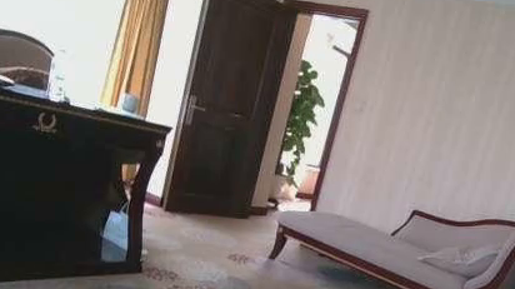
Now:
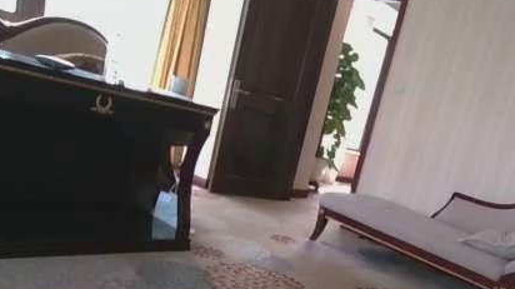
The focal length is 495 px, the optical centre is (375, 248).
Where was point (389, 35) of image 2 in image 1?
[348, 54]
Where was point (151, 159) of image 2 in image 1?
[101, 178]
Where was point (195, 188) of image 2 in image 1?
[149, 206]
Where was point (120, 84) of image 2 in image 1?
[65, 101]
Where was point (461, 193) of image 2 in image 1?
[421, 211]
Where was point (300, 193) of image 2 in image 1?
[259, 210]
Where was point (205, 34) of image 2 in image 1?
[160, 49]
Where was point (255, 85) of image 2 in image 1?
[212, 102]
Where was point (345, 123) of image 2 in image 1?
[305, 140]
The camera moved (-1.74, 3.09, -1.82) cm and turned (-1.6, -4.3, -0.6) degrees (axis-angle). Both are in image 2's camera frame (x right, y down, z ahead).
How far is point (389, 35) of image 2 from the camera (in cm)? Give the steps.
Same point in image 1: (348, 54)
Lens distortion: small
Without the rotation = (348, 54) rotated by (1.6, 4.3, 0.6) degrees = (387, 38)
Shift in y = 38 - 35 = 3 px, too small to triangulate
Depth by eye ≈ 417.7 cm
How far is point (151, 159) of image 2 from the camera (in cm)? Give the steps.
Same point in image 1: (101, 178)
Lens distortion: small
Without the rotation = (101, 178) rotated by (1.6, 4.3, 0.6) degrees = (147, 164)
Shift in y = 164 - 159 = 5 px, too small to triangulate
Depth by eye ≈ 262.0 cm
